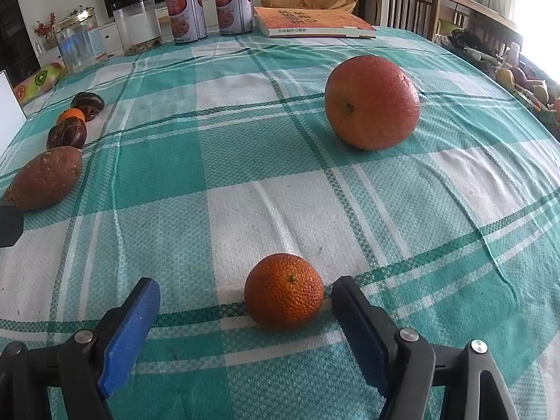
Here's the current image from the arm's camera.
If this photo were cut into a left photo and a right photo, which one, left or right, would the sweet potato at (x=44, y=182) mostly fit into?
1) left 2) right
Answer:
1)
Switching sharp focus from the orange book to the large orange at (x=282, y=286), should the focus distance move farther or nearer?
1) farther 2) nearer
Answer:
2)
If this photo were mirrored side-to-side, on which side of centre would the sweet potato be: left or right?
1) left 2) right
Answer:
2)
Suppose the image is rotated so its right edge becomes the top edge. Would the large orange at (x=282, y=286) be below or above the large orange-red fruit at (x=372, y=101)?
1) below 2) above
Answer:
1)
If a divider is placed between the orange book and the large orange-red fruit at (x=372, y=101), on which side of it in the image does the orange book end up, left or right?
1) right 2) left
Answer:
2)
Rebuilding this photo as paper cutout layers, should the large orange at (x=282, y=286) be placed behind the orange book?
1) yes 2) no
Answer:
2)
